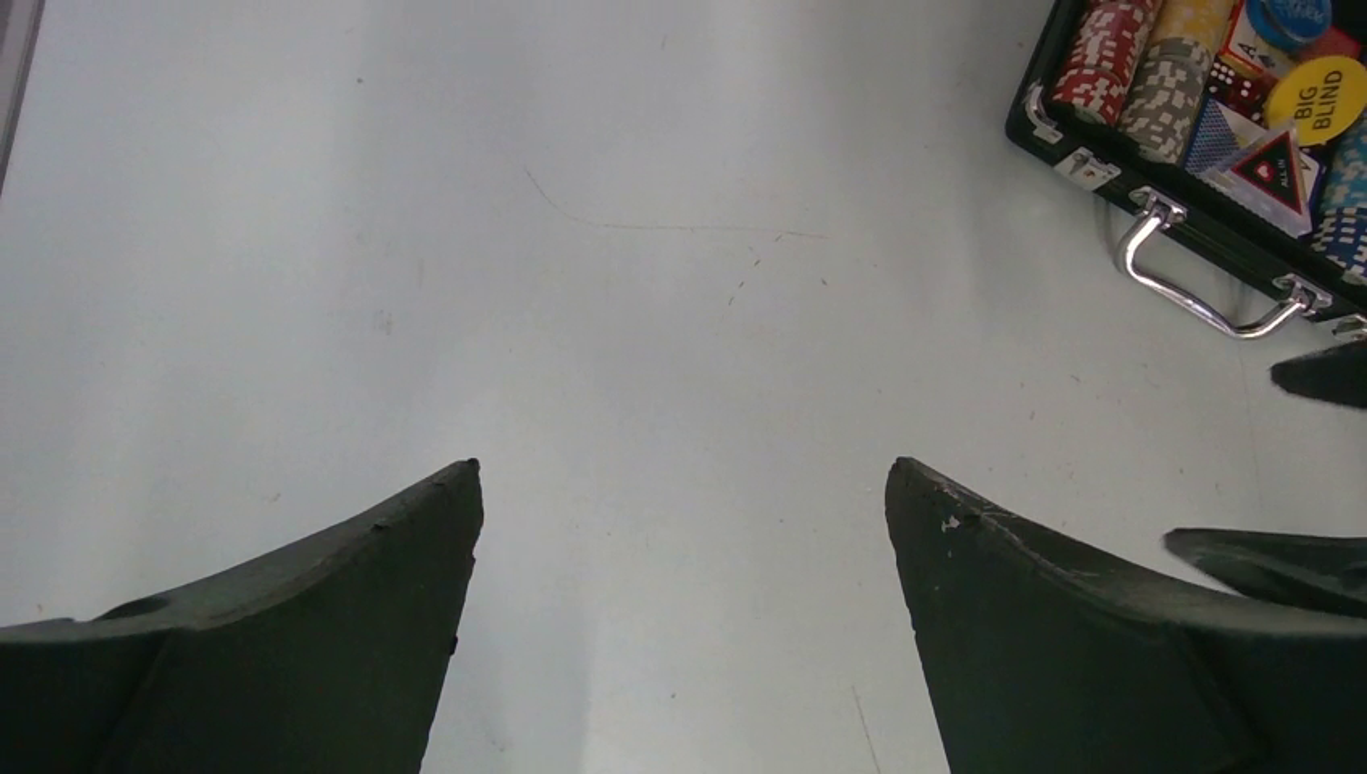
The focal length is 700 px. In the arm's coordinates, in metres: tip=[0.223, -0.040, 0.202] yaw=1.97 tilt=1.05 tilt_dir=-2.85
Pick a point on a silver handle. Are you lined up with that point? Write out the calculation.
Silver handle: at (1164, 213)
Going straight down, the gripper lands at: (616, 494)
Gap right in the picture ≈ 0.306 m
Gap up in the picture ≈ 0.155 m
Picture right, in the arm's axes = (cos(yaw), sin(yaw)) = (cos(1.97), sin(1.97)) = (-0.389, 0.921)
Picture up, in the arm's axes = (-sin(yaw), cos(yaw)) = (-0.921, -0.389)
Move = gap right × picture right + gap up × picture up = 0.306 × (-0.389, 0.921) + 0.155 × (-0.921, -0.389) = (-0.262, 0.222) m
Goal = tip + move = (0.223, -0.040) + (-0.262, 0.222) = (-0.039, 0.182) m
Distance to move = √((-0.262)² + 0.222²) = 0.343 m
Lined up (within 0.02 m)? 0.343 ≥ 0.02, so no
